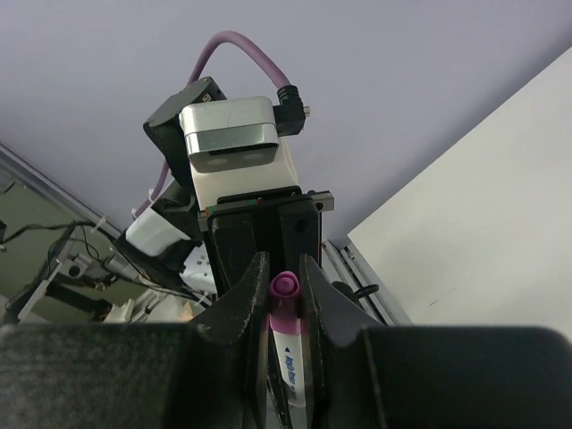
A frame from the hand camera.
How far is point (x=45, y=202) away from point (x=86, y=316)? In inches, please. About 30.5 in, straight-line.
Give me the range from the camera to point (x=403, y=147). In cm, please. It's about 75.0 cm away.
